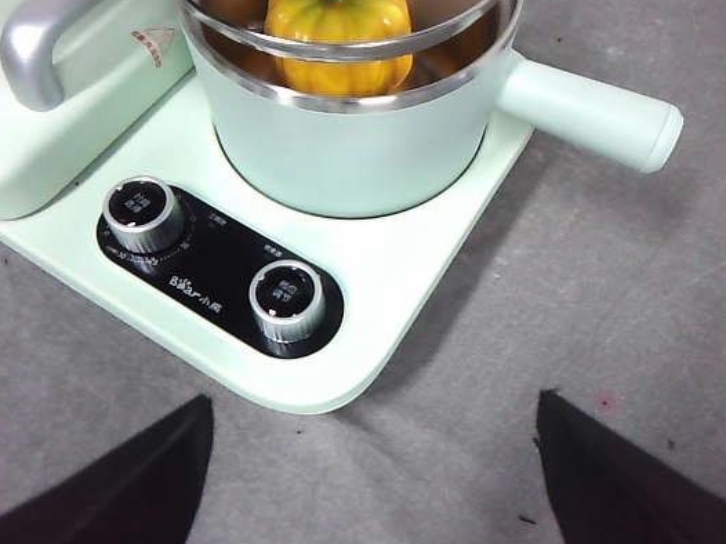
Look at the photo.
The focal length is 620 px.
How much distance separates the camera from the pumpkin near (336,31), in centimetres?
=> About 31.2 centimetres.
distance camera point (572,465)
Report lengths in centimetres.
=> About 10.2 centimetres.
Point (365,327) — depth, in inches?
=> About 11.5 inches.
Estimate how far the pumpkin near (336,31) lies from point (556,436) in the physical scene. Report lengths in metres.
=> About 0.259 metres.
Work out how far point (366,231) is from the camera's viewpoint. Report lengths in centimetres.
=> About 31.7 centimetres.
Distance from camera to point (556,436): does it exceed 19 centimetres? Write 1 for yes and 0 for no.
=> 0
